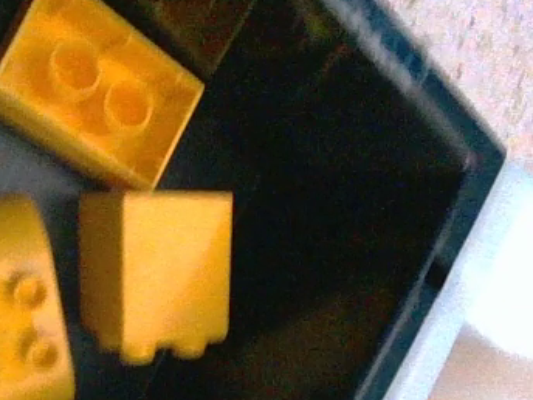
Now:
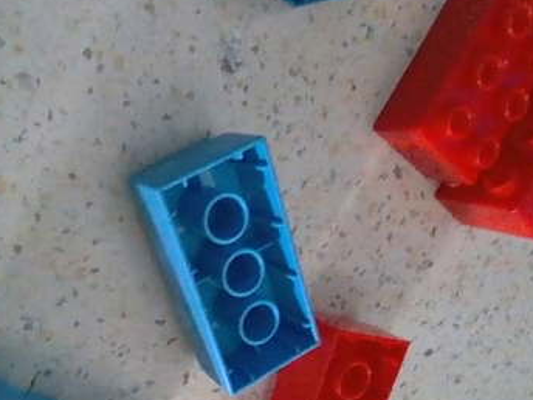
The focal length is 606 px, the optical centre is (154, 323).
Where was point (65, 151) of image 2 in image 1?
out of view
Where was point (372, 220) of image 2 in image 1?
out of view
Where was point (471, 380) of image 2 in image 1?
out of view
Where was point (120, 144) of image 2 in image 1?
out of view
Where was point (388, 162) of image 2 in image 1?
out of view
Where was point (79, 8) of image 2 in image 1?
out of view
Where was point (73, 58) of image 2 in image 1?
out of view
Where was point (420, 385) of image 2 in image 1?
out of view
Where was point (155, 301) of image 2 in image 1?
out of view
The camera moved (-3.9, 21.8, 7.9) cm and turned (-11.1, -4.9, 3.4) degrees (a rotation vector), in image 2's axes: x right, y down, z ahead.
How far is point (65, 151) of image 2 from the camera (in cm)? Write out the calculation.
In image 1: out of view, so can't triangulate
Depth by eye: about 15.4 cm
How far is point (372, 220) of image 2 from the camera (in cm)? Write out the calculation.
In image 1: out of view, so can't triangulate
Depth by eye: about 20.0 cm
